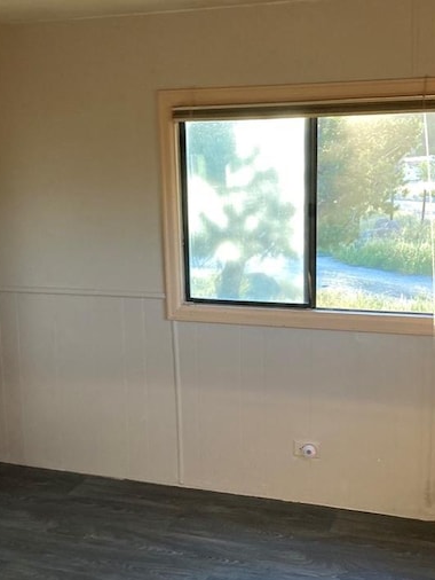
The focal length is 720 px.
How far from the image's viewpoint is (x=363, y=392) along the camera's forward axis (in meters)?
3.28

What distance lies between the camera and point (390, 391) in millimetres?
3237

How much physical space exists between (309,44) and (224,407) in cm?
172

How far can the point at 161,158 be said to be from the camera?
340 centimetres

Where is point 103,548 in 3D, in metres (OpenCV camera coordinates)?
(-0.50, 1.13, 3.12)

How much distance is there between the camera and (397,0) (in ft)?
9.70

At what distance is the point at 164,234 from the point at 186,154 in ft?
1.29

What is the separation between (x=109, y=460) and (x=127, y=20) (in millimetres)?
2210

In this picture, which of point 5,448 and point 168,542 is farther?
point 5,448

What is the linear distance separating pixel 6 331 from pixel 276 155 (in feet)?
5.74

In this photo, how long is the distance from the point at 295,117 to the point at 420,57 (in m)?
0.56

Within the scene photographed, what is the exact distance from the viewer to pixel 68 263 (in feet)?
12.1

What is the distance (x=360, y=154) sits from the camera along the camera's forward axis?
10.3 feet

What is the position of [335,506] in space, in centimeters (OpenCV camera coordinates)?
(57, 104, 342)

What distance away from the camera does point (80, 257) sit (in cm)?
366

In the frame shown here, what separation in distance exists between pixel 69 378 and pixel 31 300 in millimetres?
459

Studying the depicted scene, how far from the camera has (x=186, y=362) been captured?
356 centimetres

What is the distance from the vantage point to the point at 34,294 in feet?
12.4

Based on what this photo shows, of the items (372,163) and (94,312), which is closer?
(372,163)

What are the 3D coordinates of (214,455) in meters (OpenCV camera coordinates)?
(-0.01, 0.83, 3.60)
